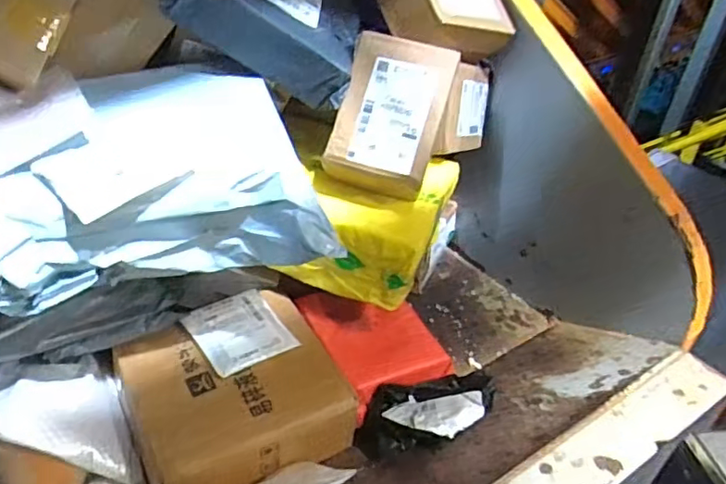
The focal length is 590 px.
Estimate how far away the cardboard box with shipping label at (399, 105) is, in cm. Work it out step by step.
Edges: (413, 40), (367, 189)
True size ≈ 18.8 cm
Size in pixels = √((413 - 367)² + (189 - 40)²) = 156 px
Depth = focal length × true size / size in pixels = 590 × 18.8 / 156 = 71.1 cm
